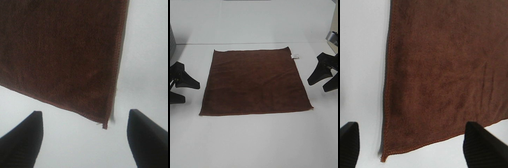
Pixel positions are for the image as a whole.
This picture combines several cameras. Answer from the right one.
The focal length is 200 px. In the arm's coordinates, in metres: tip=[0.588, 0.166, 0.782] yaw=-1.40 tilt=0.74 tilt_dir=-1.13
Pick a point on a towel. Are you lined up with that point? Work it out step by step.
Towel: pixel (452, 69)
Spot straight below the gripper: (363, 111)
Gap right in the picture: about 0.131 m
Gap up in the picture: about 0.028 m
Picture right, in the arm's axes = (cos(yaw), sin(yaw)) = (cos(-1.40), sin(-1.40)) = (0.170, -0.985)
Picture up, in the arm's axes = (-sin(yaw), cos(yaw)) = (0.985, 0.170)
Move = gap right * picture right + gap up * picture up = 0.131 * (0.170, -0.985) + 0.028 * (0.985, 0.170) = (0.050, -0.124) m
Target = tip + move = (0.588, 0.166) + (0.050, -0.124) = (0.638, 0.042) m
Distance to move = sqrt(0.050^2 + (-0.124)^2) = 0.134 m
Lined up (within 0.02 m)? 0.134 >= 0.02, so no
